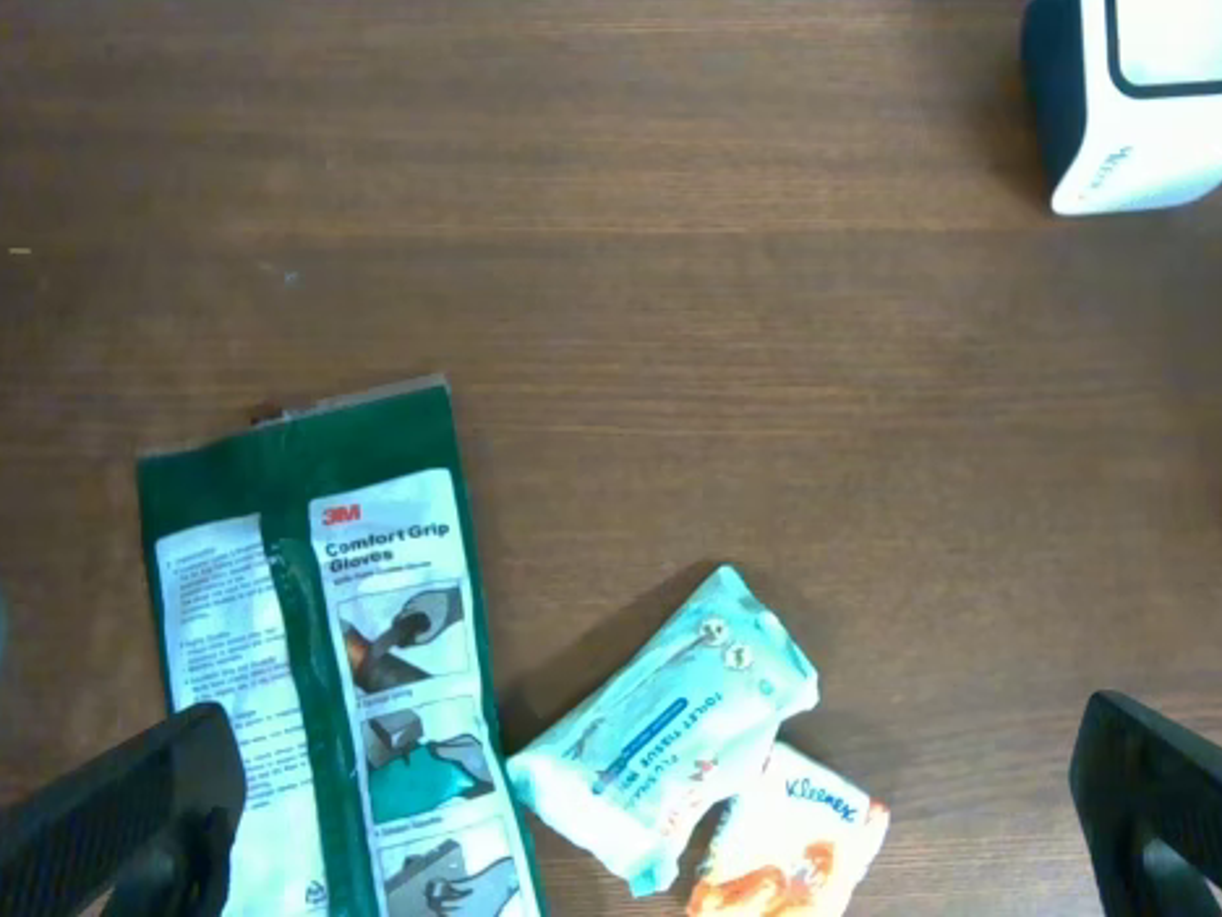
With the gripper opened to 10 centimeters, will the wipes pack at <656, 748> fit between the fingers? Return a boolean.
true
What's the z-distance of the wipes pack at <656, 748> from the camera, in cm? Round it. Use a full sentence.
From the lens, the wipes pack at <656, 748> is about 32 centimeters away.
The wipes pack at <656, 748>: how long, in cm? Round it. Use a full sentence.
The estimate for the length of the wipes pack at <656, 748> is 12 centimeters.
